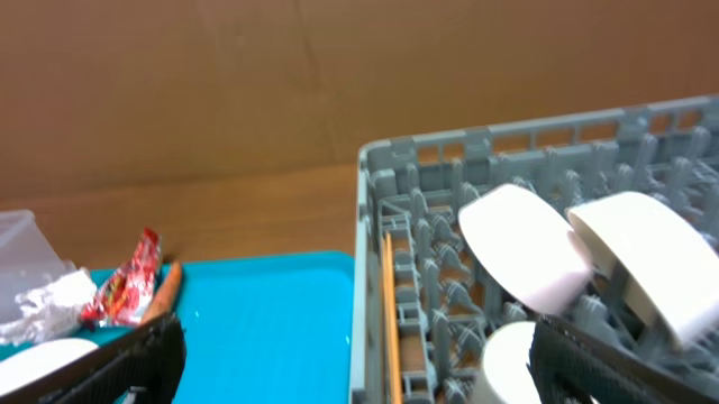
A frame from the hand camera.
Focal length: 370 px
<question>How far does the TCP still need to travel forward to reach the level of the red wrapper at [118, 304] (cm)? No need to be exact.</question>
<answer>It's 26 cm.</answer>
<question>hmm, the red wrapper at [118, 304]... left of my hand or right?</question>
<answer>left</answer>
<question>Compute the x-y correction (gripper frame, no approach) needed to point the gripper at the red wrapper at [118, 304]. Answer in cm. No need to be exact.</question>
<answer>Move the gripper 28 cm to the left and 22 cm down.</answer>
